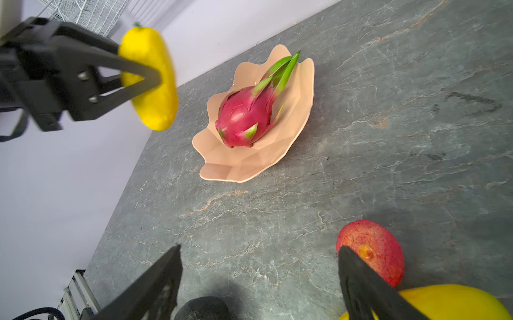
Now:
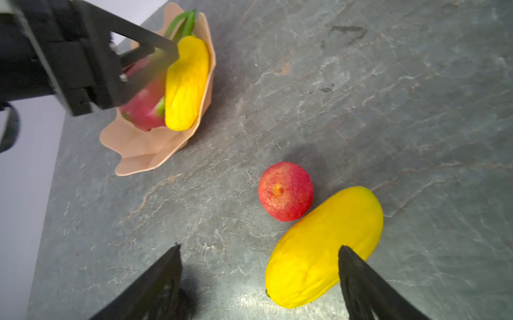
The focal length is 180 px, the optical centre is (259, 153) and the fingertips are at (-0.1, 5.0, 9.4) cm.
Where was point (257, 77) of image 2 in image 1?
[347, 123]
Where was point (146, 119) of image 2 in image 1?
[235, 138]
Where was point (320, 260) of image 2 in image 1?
out of view
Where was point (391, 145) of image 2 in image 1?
out of view
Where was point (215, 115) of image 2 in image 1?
[294, 147]
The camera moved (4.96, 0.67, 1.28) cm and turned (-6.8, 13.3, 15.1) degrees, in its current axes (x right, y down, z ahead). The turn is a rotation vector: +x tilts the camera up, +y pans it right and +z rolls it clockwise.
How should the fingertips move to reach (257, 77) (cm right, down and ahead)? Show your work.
Same point in image 1: (347, 123)
Lens distortion: small
Corrected for the turn = (347, 123) rotated by (6.8, -13.3, -15.1) degrees = (289, 88)
Parallax in x = 289 − 257 = 32 px
Pixels from centre = 289 − 259 = 30 px
Depth = (focal length × move right − pixels from centre × move ahead) / parallax = (180 × 4.96 − 30 × 1.28) / 32 = (892.8 − 38.4) / 32 = 854.4 / 32 = 26.7 cm
Right of the camera ≈ -0.3 cm
Down from the camera ≈ -10.6 cm
From the fingertips = (right, down, depth) − fingertips = (-0.3, -10.6, 26.7) − (-0.1, 5.0, 9.4) = (-0.2, -15.6, 17.3) cm
Between the fingers? no
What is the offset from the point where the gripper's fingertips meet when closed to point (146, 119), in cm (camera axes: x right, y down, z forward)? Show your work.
Same point in image 1: (235, 138)
Lens distortion: small
Corrected for the turn = (235, 138) rotated by (6.8, -13.3, -15.1) degrees = (184, 128)
Parallax in x = 184 − 146 = 38 px
Pixels from centre = 184 − 259 = -75 px
Depth = (focal length × move right − pixels from centre × move ahead) / parallax = (180 × 4.96 − (-75) × 1.28) / 38 = (892.8 − (-96)) / 38 = 988.8 / 38 = 26.0 cm
Right of the camera ≈ -16.4 cm
Down from the camera ≈ -4.6 cm
From the fingertips = (right, down, depth) − fingertips = (-16.4, -4.6, 26.0) − (-0.1, 5.0, 9.4) = (-16.3, -9.6, 16.6) cm
Between the fingers? no
